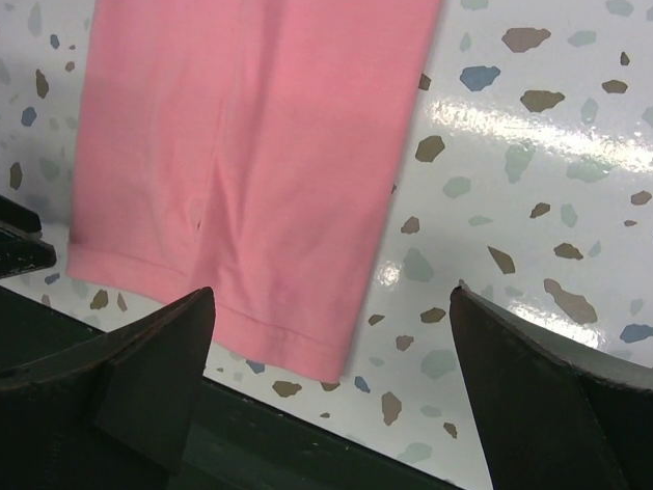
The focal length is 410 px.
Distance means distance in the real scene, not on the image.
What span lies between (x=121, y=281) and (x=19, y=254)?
66 millimetres

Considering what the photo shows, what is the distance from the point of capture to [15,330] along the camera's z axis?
32.2cm

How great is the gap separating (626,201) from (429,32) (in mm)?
128

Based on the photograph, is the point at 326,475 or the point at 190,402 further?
the point at 326,475

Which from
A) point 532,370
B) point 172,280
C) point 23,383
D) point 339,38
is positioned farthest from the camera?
point 172,280

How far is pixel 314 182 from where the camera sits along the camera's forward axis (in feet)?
0.775

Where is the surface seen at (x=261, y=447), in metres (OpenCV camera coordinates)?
(-0.043, 0.133, 0.265)

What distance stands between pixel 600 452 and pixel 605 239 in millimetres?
163

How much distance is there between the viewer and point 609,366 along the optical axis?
76 millimetres

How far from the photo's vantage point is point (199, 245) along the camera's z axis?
0.836 feet

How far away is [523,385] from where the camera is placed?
0.298 ft

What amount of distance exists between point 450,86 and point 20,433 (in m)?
0.214

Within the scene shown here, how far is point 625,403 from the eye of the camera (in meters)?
0.059

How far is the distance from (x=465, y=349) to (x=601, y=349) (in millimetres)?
117

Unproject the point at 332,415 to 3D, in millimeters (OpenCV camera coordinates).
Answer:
(4, 105, 250)

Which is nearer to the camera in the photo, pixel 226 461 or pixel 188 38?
pixel 188 38

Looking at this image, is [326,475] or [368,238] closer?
[368,238]

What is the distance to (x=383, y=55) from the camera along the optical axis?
0.216 meters

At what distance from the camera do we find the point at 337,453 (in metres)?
0.249

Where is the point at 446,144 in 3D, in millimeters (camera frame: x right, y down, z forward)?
(63, -52, 212)

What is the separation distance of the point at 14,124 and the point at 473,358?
34.8cm

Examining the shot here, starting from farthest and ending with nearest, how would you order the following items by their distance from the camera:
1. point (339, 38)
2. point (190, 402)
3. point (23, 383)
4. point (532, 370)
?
1. point (339, 38)
2. point (190, 402)
3. point (532, 370)
4. point (23, 383)

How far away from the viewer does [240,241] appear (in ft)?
0.838
